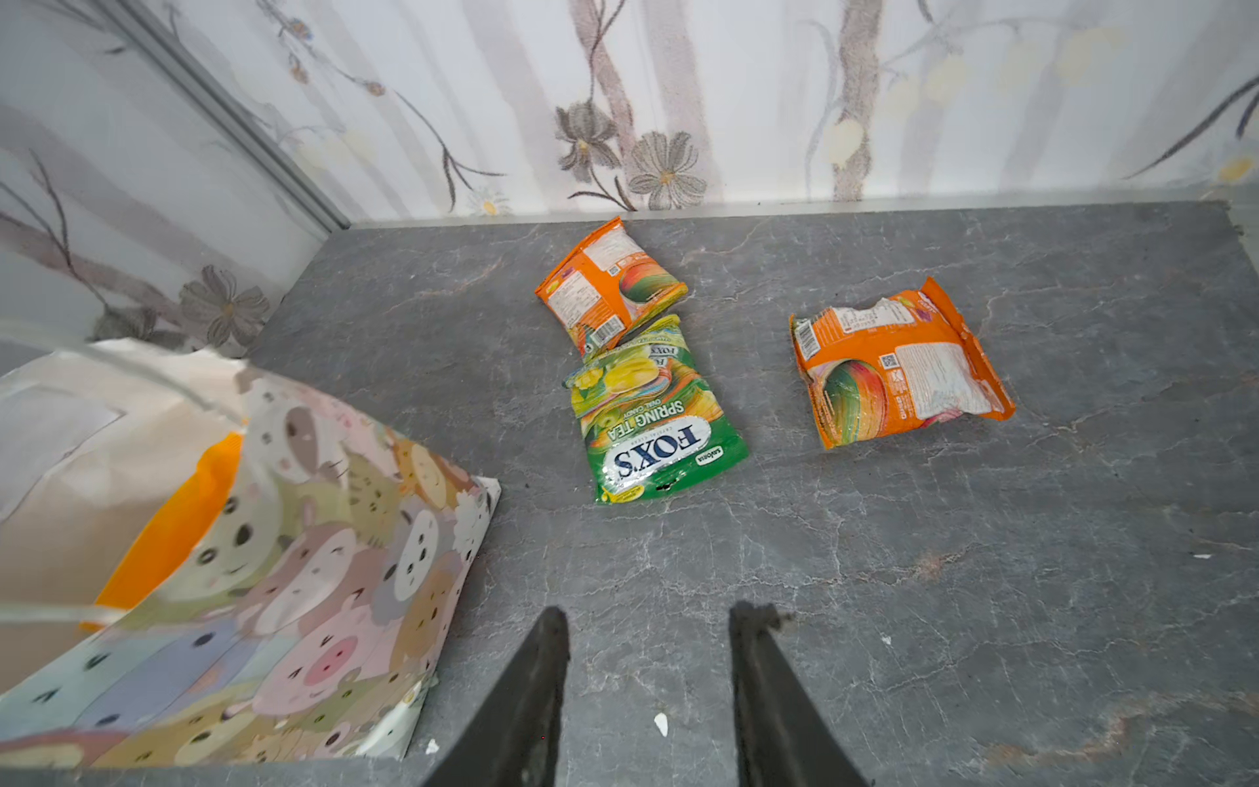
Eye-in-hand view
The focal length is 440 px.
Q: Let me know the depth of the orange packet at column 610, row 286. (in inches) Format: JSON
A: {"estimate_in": 18.9}
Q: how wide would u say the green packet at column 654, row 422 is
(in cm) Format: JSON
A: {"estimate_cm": 12.3}
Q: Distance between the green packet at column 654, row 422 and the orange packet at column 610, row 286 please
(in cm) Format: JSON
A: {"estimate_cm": 16.5}
